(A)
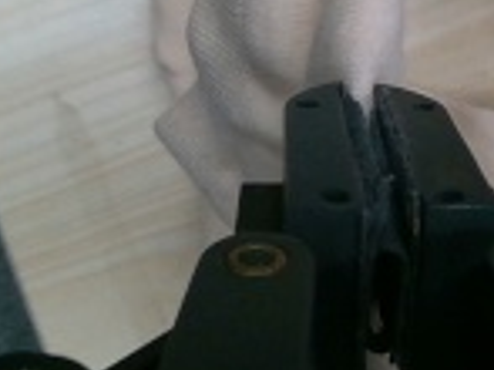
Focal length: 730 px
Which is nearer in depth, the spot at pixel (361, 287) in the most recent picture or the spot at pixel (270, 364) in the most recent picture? spot at pixel (270, 364) in the most recent picture
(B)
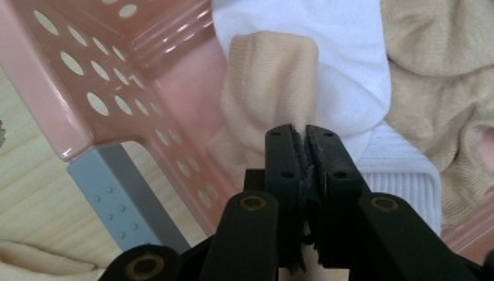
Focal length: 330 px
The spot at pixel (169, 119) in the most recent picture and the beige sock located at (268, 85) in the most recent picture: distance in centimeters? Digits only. 6
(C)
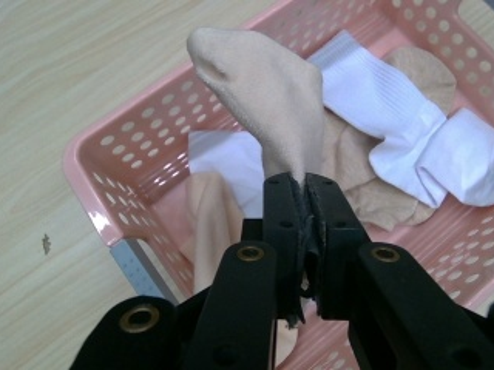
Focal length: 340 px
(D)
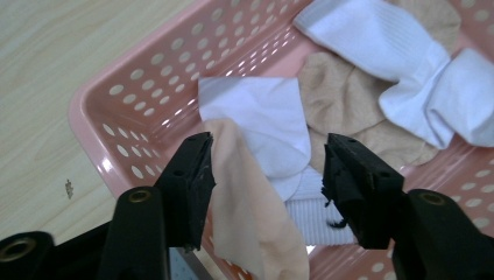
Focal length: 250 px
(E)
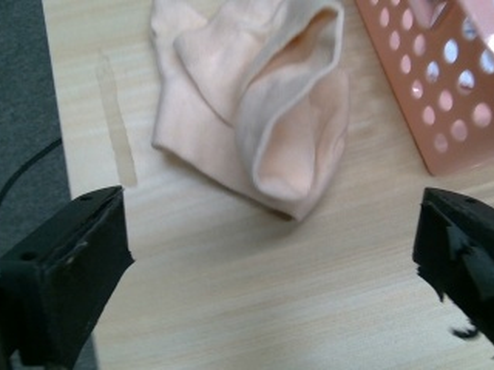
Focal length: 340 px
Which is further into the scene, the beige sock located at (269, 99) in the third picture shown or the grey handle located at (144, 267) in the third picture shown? grey handle
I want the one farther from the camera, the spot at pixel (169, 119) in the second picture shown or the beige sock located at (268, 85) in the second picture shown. spot at pixel (169, 119) in the second picture shown
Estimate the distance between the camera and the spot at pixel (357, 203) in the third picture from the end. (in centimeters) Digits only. 25
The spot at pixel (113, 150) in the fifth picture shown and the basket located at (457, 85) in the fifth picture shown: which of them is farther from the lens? spot at pixel (113, 150) in the fifth picture shown
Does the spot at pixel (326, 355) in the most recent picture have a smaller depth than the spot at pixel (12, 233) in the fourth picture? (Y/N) Y
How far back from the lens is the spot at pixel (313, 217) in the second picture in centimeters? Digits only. 9
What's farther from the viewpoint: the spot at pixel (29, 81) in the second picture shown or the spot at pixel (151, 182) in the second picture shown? spot at pixel (151, 182) in the second picture shown
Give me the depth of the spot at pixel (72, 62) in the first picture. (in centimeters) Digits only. 23
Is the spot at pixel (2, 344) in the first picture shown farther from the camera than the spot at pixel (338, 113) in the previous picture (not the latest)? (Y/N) Y
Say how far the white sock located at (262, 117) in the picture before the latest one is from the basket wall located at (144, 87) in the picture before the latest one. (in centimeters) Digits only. 9
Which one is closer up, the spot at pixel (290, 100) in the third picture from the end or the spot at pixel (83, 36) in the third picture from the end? spot at pixel (290, 100) in the third picture from the end
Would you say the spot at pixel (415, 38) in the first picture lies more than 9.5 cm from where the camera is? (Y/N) Y
